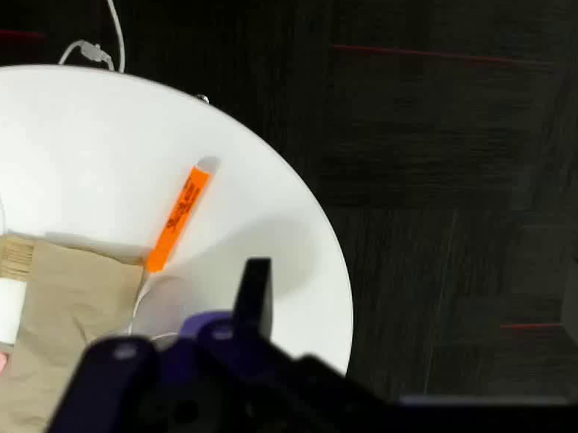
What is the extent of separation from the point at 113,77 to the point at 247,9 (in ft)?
2.63

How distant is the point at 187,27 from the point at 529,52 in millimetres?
870

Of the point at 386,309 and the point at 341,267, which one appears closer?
the point at 341,267

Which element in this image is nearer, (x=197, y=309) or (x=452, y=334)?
(x=197, y=309)

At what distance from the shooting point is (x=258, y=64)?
1.28 meters

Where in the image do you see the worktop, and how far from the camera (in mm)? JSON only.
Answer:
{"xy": [81, 143], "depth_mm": 525}

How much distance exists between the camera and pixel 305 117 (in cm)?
134.2

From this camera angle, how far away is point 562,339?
1.74 m

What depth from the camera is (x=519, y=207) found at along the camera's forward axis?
5.077 ft

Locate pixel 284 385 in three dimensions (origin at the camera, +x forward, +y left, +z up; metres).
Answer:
(0.091, 0.001, -0.028)

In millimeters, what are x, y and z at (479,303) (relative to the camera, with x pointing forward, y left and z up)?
(1632, -582, -267)

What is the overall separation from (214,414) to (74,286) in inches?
19.23

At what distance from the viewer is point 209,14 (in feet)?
4.02

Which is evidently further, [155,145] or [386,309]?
[386,309]

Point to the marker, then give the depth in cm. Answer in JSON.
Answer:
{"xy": [178, 219], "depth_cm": 56.3}

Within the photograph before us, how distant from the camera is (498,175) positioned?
1497 mm

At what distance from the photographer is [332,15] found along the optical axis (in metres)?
1.27

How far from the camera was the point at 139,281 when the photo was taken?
572mm

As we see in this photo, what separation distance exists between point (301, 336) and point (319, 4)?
0.88m
